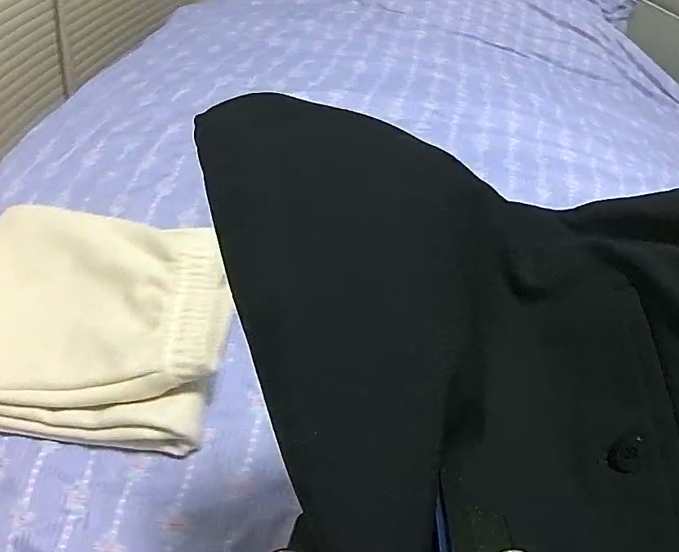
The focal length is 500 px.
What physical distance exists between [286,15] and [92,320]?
95.0 cm

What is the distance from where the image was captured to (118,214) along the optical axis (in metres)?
0.580

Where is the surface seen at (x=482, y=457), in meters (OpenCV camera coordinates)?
(0.049, 0.063, 0.162)

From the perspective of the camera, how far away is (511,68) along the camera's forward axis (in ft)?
3.470

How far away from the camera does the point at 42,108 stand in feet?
4.442

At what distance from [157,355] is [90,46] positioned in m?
1.551

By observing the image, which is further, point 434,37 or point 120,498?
point 434,37

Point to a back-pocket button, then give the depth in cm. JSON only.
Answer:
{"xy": [623, 456], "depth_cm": 18.5}

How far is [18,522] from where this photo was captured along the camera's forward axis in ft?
1.114

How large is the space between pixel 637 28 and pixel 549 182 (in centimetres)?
116.3

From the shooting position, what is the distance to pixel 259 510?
380 mm

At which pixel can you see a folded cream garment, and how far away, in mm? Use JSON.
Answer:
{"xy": [78, 324], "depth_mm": 430}

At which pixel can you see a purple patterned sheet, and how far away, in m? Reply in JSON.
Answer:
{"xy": [405, 56], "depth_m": 0.991}

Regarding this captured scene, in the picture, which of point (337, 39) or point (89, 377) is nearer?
point (89, 377)

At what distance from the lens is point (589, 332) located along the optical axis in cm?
19.8

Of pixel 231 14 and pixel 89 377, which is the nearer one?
pixel 89 377

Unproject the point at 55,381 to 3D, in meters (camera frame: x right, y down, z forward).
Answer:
(-0.259, 0.086, 0.395)

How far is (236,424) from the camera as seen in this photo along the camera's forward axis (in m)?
0.429

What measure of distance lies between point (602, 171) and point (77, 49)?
1594mm

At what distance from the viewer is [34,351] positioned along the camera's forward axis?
0.411 metres
